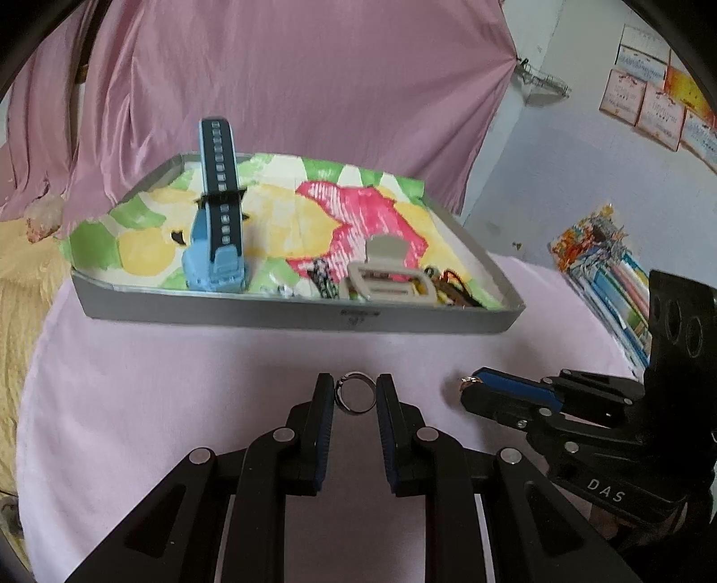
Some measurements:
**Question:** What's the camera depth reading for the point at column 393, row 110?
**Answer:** 77.1cm

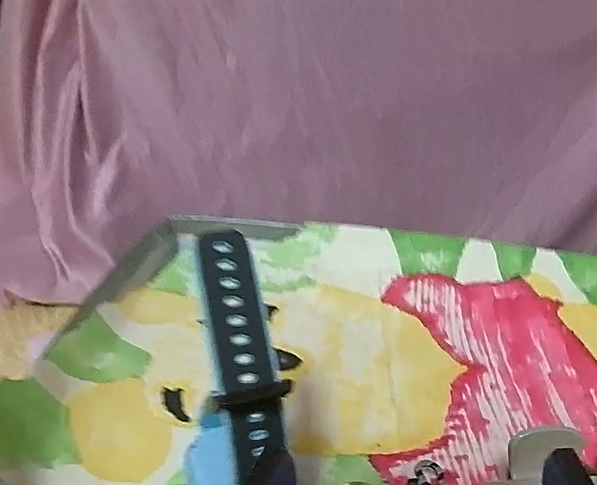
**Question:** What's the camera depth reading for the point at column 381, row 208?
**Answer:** 94.4cm

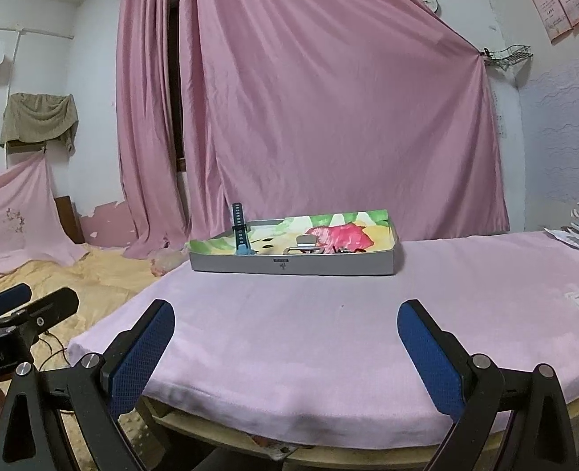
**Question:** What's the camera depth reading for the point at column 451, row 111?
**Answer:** 97.2cm

